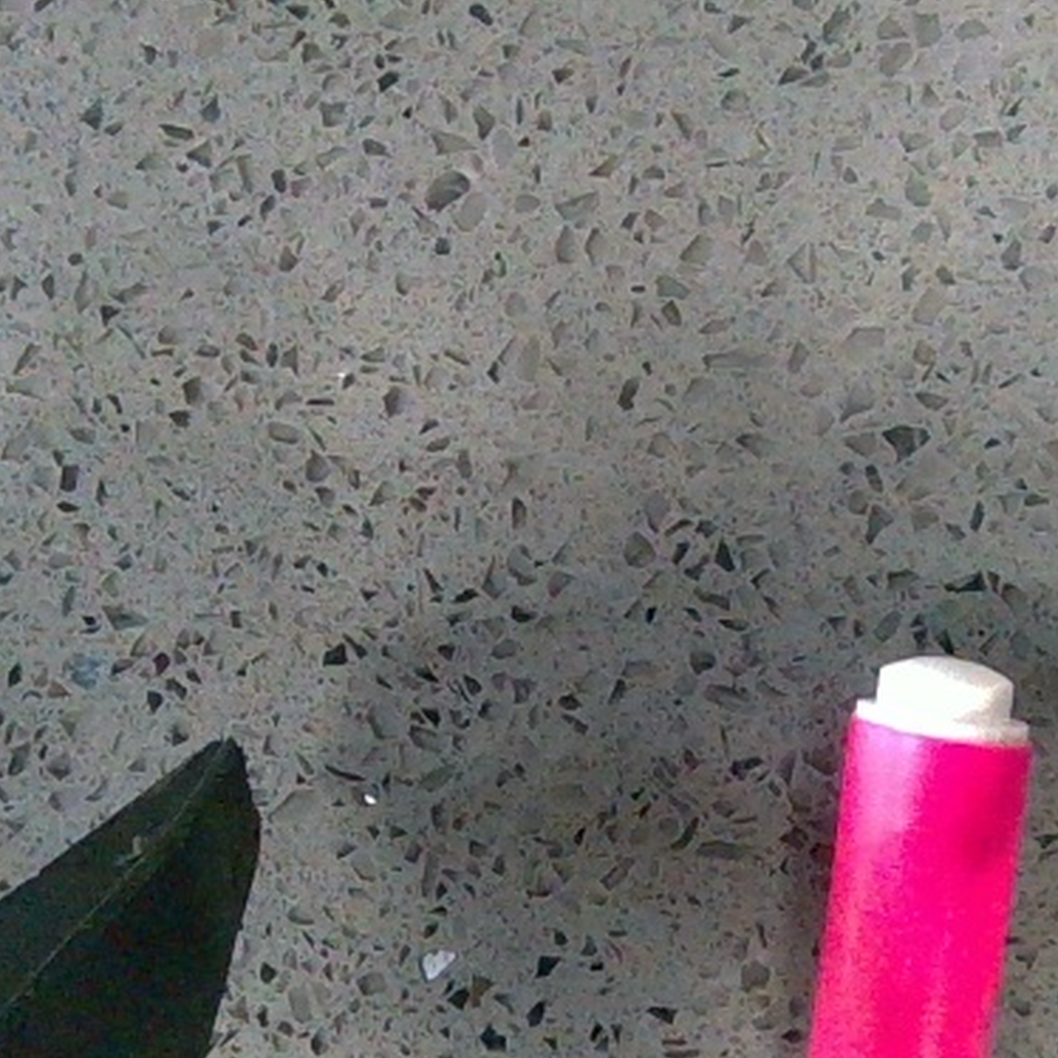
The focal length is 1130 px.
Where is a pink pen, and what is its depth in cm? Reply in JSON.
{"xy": [937, 748], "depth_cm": 9.0}
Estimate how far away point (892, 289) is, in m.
0.105
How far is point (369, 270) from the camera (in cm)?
11.3
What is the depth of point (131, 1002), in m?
0.079
